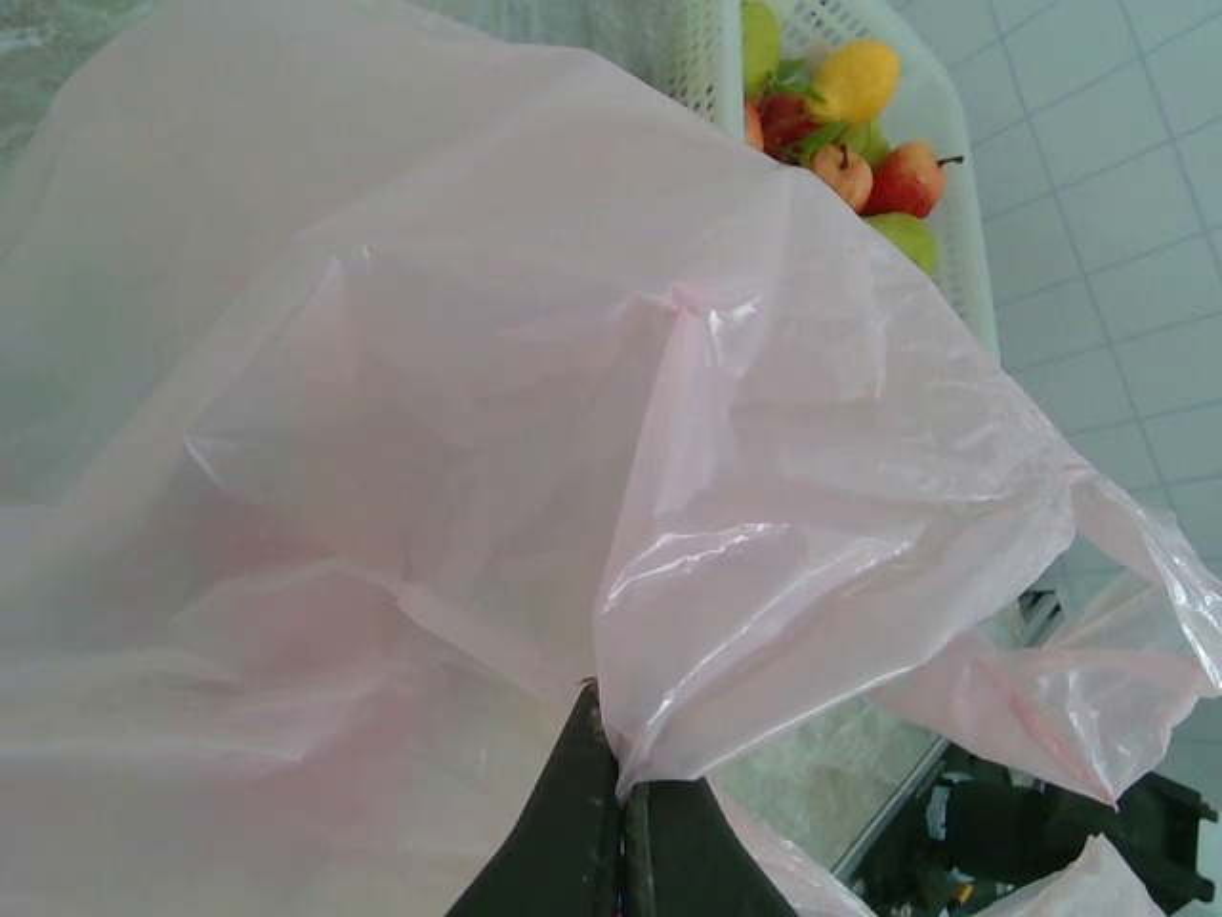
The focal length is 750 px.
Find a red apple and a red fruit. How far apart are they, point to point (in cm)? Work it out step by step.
Red apple: pixel (846, 172), depth ≈ 49.7 cm
Red fruit: pixel (909, 180), depth ≈ 51.5 cm
Difference in the image plane ≈ 5.0 cm
Depth difference = 51.5 - 49.7 = 1.8 cm
Distance = √(difference in the image plane² + depth difference²) = √(5.0² + 1.8²) = 5.3 cm
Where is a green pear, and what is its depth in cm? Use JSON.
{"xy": [905, 230], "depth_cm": 50.7}
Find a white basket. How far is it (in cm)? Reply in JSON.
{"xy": [701, 62], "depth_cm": 40.8}
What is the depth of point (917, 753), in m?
0.534
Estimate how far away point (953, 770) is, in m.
0.548
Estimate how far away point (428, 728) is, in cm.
27.5
